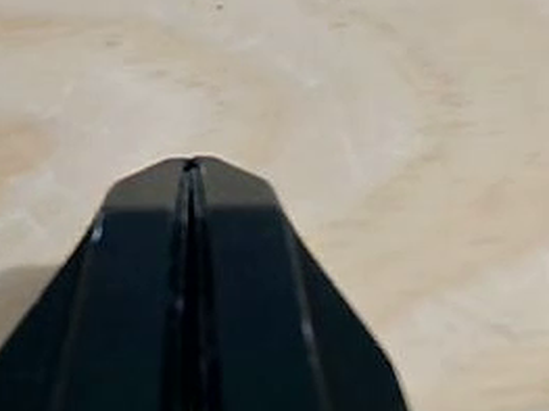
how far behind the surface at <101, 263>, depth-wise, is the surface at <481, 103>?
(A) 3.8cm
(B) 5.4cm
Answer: (B) 5.4cm
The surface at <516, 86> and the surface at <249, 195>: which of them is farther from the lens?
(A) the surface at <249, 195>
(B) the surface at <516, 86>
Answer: (B) the surface at <516, 86>
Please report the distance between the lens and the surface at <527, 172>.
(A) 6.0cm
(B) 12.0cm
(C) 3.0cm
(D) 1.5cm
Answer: (B) 12.0cm
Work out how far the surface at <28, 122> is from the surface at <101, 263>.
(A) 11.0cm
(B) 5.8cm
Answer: (B) 5.8cm
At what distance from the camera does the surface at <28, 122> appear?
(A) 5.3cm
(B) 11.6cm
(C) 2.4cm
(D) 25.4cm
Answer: (B) 11.6cm
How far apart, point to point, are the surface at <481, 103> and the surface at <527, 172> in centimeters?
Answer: 1.5cm.
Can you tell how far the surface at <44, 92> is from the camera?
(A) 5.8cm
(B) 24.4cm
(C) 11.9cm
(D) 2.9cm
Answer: (C) 11.9cm
